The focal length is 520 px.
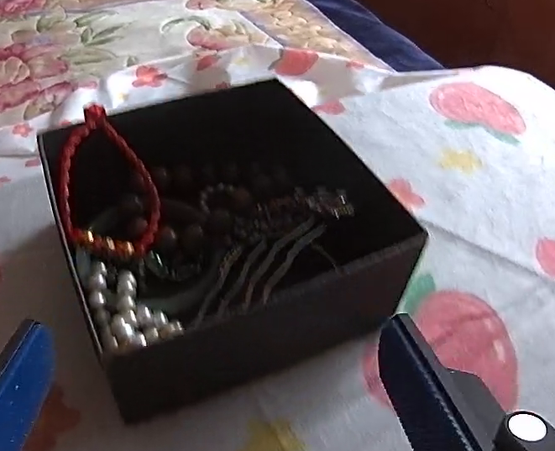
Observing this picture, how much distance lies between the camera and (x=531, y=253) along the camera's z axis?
26.9cm

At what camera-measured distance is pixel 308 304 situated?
0.177m

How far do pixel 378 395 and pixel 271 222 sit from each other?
93 mm

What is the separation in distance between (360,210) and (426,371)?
0.433ft

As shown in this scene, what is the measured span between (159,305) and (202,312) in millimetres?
19

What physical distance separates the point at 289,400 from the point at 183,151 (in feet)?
0.444

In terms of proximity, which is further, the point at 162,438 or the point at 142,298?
the point at 142,298

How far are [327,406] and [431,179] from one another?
0.535ft

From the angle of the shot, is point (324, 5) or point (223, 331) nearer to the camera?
point (223, 331)

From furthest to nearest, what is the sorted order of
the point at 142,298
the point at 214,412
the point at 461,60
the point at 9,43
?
the point at 461,60
the point at 9,43
the point at 142,298
the point at 214,412

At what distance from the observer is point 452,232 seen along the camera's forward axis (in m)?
0.275

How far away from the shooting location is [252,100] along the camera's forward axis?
0.263 meters

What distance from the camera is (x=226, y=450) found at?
0.183 m

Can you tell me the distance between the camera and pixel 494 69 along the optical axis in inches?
16.83

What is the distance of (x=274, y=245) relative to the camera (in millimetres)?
222

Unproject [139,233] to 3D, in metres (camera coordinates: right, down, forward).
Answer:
(-0.064, 0.004, 0.236)

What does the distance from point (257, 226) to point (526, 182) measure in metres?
0.189

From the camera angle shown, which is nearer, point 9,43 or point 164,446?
point 164,446

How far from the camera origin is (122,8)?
3.603 ft

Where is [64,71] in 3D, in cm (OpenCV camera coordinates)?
(-40.3, -29.1, 89.3)

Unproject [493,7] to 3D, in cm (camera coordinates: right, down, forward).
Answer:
(65.0, -62.0, 132.7)

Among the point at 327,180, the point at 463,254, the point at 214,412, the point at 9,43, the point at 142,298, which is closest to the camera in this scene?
the point at 214,412

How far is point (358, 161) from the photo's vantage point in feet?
0.722
